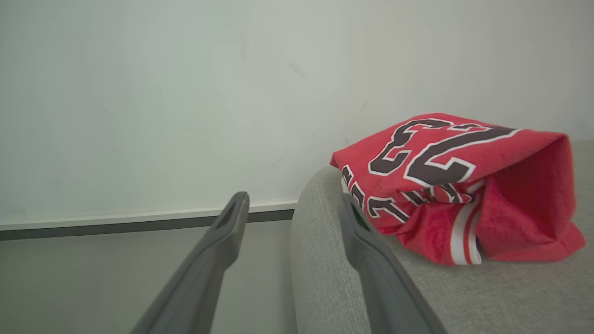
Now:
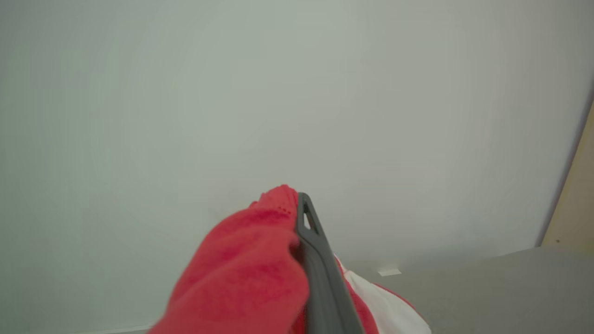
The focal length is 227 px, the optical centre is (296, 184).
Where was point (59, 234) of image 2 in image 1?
[84, 90]
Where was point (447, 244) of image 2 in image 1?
[542, 118]
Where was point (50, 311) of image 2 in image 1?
[94, 190]
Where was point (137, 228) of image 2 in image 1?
[176, 80]
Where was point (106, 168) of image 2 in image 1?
out of view
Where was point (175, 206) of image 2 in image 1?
[221, 46]
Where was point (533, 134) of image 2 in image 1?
out of view
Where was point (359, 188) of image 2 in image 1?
[462, 23]
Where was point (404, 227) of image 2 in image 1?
[502, 90]
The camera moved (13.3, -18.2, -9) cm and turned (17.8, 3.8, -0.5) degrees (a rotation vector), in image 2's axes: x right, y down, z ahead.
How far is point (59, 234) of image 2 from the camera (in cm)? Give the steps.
In image 1: (84, 90)
Lens distortion: too large to triangulate
Depth by eye ≈ 54.7 cm
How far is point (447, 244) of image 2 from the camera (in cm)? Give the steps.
In image 1: (542, 118)
Lens distortion: too large to triangulate
Depth by eye ≈ 75.6 cm
